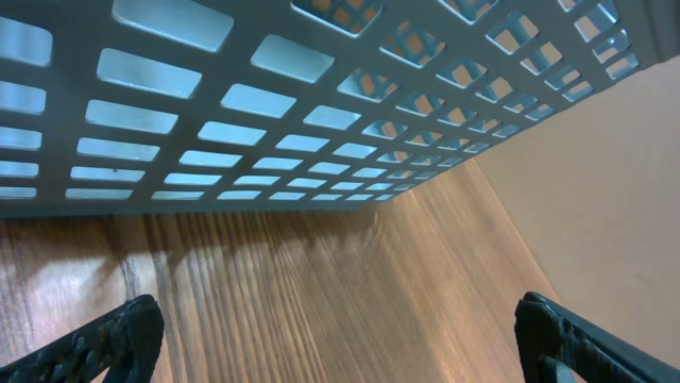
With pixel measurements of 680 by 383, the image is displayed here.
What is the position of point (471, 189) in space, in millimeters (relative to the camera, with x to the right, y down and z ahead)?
(221, -4, 583)

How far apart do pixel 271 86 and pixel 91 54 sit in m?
0.051

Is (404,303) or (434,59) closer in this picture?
(434,59)

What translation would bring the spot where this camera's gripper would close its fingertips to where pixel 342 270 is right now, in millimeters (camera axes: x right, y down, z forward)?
(3, 37, 214)

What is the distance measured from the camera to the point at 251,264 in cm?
25.6

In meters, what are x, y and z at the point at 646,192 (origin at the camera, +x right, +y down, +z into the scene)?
(0.445, 0.000, 0.496)

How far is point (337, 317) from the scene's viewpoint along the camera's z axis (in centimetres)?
28.1

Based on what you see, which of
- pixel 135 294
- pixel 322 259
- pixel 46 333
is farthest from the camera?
pixel 322 259

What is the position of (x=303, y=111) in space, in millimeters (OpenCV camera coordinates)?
(-15, -33, 140)

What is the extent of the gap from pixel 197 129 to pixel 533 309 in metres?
0.125

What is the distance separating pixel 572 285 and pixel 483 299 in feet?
0.820

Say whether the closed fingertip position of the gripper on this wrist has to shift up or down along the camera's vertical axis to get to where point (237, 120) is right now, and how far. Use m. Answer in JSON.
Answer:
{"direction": "up", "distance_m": 0.061}

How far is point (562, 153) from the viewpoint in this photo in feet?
1.857

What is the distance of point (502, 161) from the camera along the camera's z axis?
2.081 feet

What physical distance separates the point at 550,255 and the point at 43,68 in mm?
682

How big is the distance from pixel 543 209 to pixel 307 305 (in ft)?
1.645

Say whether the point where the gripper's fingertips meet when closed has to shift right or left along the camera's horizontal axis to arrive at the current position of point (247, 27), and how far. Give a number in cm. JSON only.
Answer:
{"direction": "left", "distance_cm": 2.5}

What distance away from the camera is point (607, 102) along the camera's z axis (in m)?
0.519

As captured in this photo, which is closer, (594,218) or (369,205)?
(369,205)

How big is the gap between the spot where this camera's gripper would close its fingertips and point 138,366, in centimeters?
5.1

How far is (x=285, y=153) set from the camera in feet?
0.564

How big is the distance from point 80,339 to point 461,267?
429mm

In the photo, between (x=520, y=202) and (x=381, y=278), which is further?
(x=520, y=202)

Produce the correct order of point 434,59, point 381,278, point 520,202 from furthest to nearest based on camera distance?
point 520,202, point 381,278, point 434,59

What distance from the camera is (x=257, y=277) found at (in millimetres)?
254

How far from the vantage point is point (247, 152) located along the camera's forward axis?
6.33 inches

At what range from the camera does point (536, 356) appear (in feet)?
0.262
